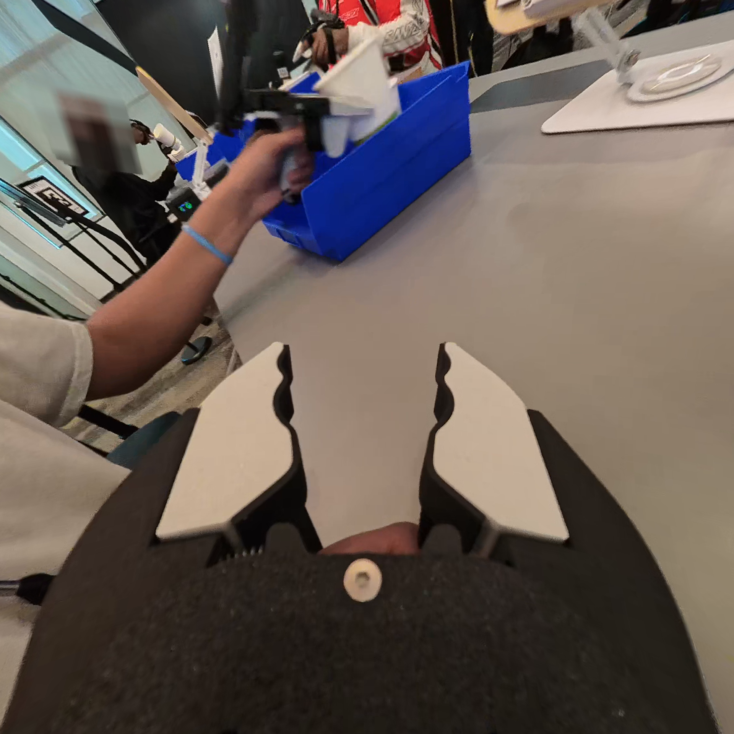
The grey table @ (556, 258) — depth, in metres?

About 0.261 metres.

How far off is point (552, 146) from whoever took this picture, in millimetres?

Maybe 375 millimetres.

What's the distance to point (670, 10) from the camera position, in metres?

Depth: 1.780 metres.

